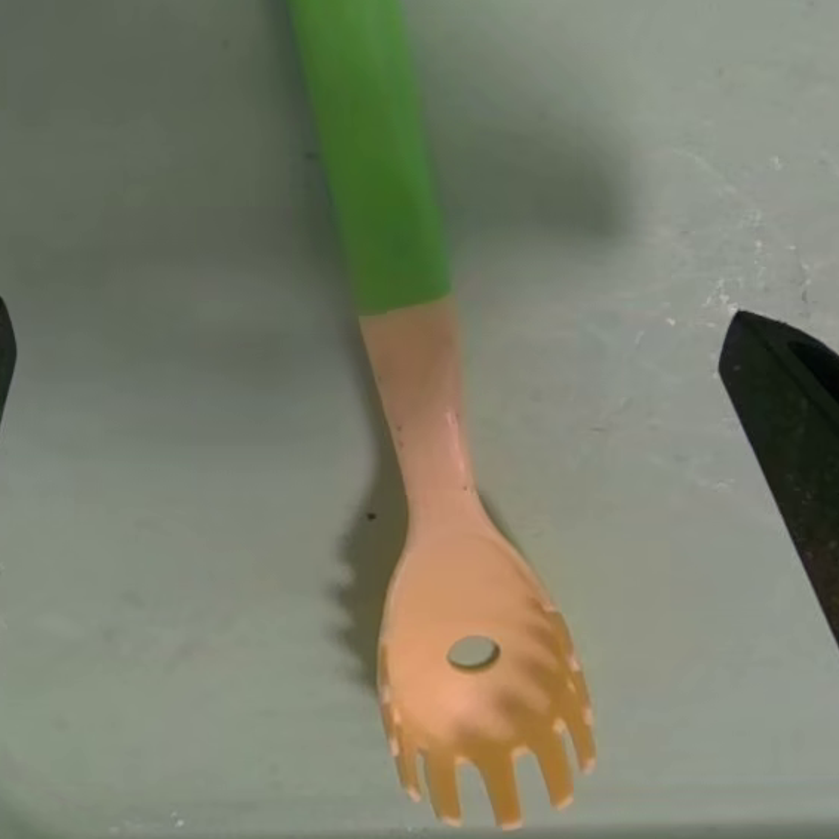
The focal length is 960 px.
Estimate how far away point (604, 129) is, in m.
0.142
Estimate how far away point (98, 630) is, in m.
0.182
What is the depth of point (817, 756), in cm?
18.9
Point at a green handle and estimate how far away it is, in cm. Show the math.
Location: (406, 229)
Edges: (304, 72), (406, 49)
Size in pixels = sqrt((406 - 304)^2 + (72 - 49)^2) = 105 px
Physical size: about 1.4 cm
Distance from the camera = focal length * physical size / size in pixels = 960 * 1.4 / 105 = 12.8 cm
